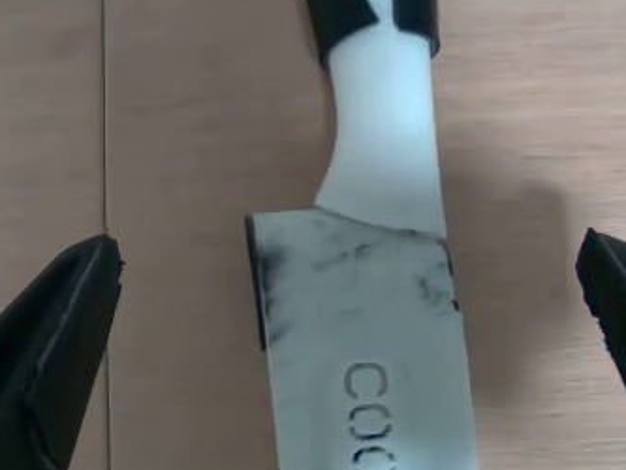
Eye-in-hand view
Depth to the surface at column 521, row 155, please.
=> About 16.3 centimeters
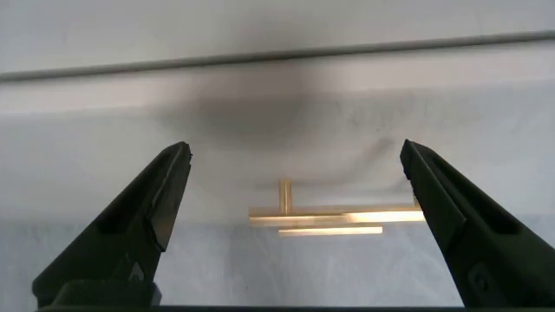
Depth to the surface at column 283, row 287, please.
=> About 61.3 centimeters
